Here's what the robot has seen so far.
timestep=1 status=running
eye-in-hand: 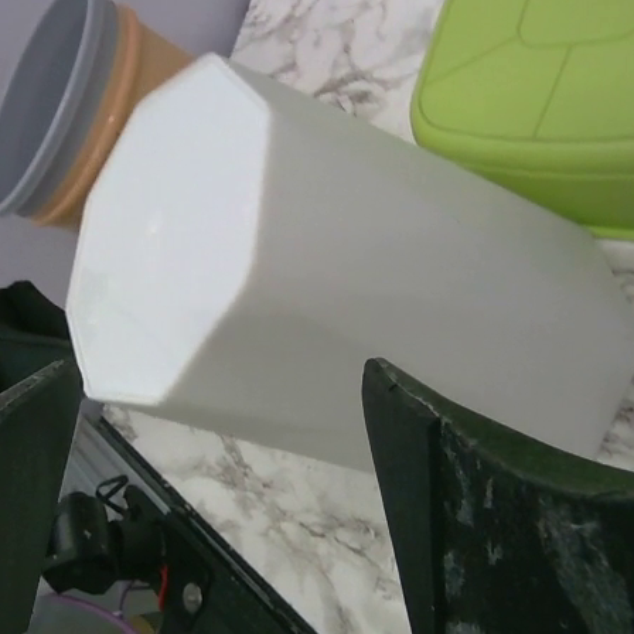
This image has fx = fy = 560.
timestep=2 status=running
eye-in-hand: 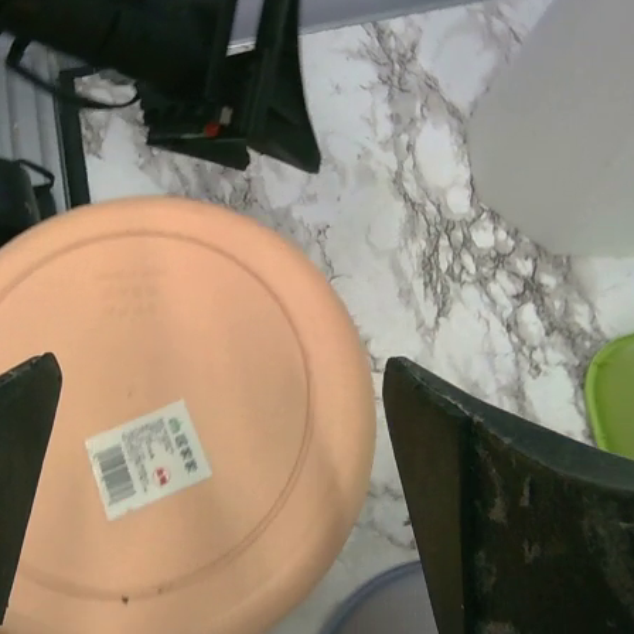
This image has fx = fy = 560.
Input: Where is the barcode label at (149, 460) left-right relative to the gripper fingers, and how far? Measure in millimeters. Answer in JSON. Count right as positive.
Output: {"right_mm": -29}
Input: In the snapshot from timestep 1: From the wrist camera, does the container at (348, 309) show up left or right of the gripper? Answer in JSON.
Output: {"result": "right"}
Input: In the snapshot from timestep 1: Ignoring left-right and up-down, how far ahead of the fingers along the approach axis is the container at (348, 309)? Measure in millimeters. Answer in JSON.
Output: {"result_mm": 52}
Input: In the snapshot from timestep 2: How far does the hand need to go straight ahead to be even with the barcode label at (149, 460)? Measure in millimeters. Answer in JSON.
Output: {"result_mm": 10}
